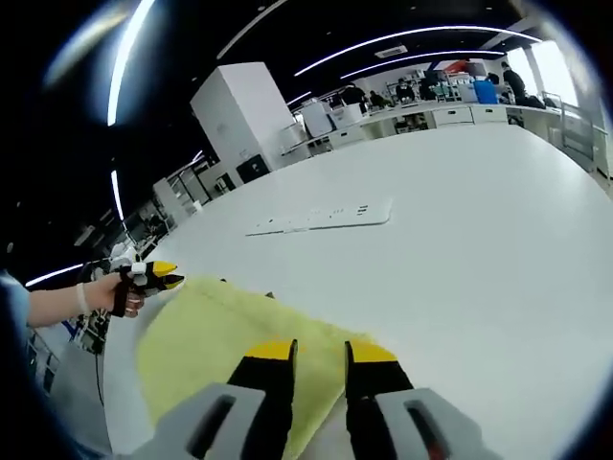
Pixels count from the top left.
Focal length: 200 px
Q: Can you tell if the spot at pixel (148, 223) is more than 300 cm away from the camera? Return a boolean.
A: true
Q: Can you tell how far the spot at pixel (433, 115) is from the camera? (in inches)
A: It's 54.0 in away.
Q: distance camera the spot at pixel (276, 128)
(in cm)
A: Depth: 251.1 cm.
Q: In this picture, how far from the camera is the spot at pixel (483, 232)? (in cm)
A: Around 15.6 cm.
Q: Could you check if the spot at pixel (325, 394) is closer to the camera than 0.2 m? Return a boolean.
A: true
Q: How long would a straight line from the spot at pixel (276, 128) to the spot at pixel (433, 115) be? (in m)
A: Looks like 2.073 m.
